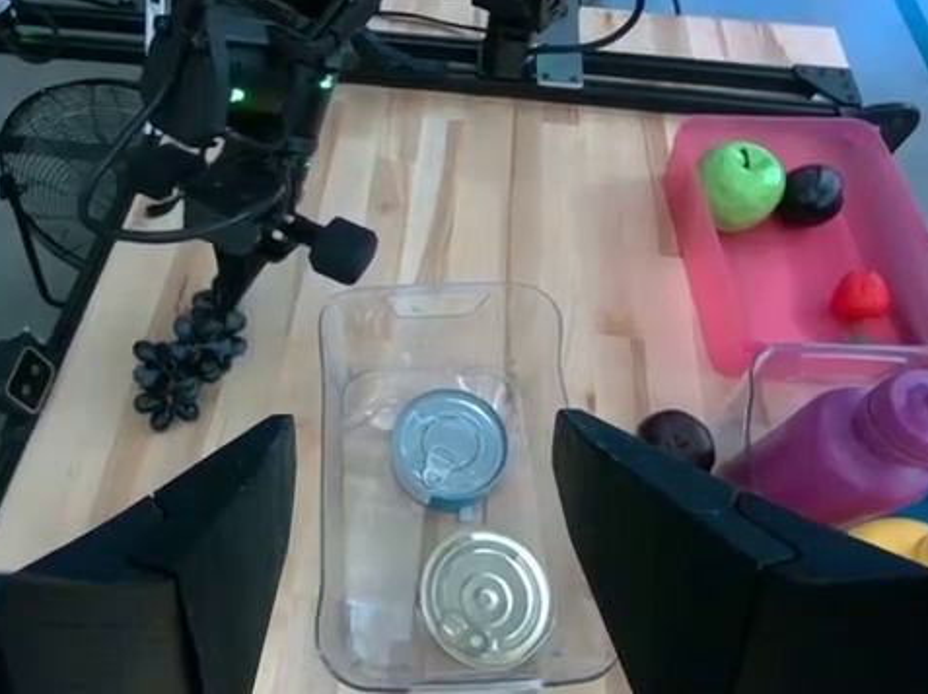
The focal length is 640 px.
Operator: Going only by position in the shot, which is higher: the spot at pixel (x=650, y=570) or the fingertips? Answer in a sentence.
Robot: In the shot, the fingertips appear higher than the spot at pixel (x=650, y=570).
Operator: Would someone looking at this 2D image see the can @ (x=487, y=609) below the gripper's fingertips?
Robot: Yes.
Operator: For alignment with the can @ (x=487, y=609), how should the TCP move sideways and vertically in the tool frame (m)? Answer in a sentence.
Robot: The end effector points straight at the can @ (x=487, y=609) after shifting 0.057 metres to the right and 0.242 metres down.
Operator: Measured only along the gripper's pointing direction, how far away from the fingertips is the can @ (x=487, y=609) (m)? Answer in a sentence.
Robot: The gripper's remaining advance to be level with the can @ (x=487, y=609) is 0.216 metres.
